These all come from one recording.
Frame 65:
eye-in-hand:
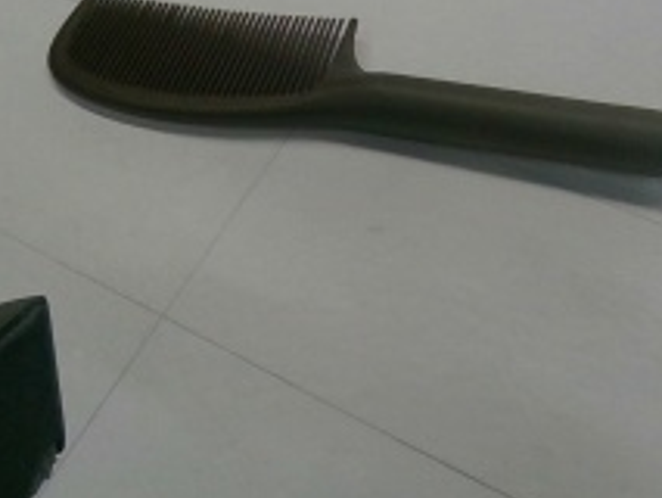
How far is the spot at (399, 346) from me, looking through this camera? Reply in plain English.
Relative to the camera, the spot at (399, 346) sits at a depth of 187 millimetres.
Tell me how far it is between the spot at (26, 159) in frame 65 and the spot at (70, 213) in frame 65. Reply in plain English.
The distance of the spot at (26, 159) in frame 65 from the spot at (70, 213) in frame 65 is about 28 millimetres.
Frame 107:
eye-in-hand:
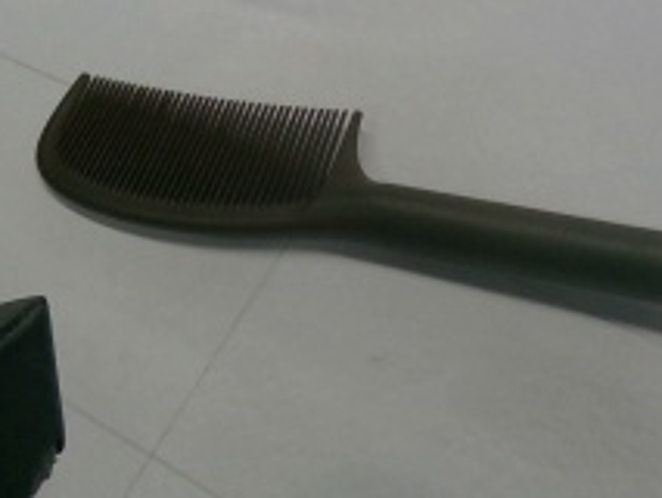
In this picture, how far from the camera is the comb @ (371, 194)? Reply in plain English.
From the viewpoint of this photo, the comb @ (371, 194) is 195 millimetres away.
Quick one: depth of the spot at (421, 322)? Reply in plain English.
The depth of the spot at (421, 322) is 192 millimetres.
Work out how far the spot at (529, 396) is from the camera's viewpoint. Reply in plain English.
The estimated depth of the spot at (529, 396) from the camera is 180 millimetres.
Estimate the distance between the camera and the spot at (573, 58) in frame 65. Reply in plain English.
Relative to the camera, the spot at (573, 58) in frame 65 sits at a depth of 233 millimetres.
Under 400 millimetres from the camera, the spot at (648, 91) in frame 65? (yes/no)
yes
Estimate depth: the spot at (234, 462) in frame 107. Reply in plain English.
The scene depth at the spot at (234, 462) in frame 107 is 180 millimetres.
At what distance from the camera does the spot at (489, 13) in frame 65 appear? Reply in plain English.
The z-distance from the camera to the spot at (489, 13) in frame 65 is 245 millimetres.
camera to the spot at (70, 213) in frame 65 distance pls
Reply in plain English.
The distance between the lens and the spot at (70, 213) in frame 65 is 214 millimetres.
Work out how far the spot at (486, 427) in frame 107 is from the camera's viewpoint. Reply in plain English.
From the lens, the spot at (486, 427) in frame 107 is about 177 millimetres away.
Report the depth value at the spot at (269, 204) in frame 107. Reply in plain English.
The spot at (269, 204) in frame 107 has a depth from the camera of 205 millimetres.
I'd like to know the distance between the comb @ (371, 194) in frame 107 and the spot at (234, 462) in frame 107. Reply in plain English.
A string stretched from the comb @ (371, 194) in frame 107 to the spot at (234, 462) in frame 107 would measure 84 millimetres.
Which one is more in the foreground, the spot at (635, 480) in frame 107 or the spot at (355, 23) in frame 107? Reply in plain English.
The spot at (635, 480) in frame 107 and the spot at (355, 23) in frame 107 differ in depth, and the closer of them is the spot at (635, 480) in frame 107.
